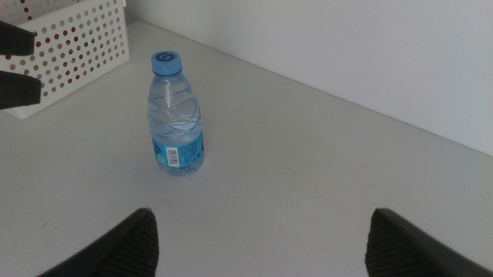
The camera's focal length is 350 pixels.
How far is the bottle at [176, 115] beyond where the jaws currently end, along the gripper axis in millimetres? 291
I need to line up with the bottle at [176, 115]. How far sideways in millimetres? Count right as positive. -90
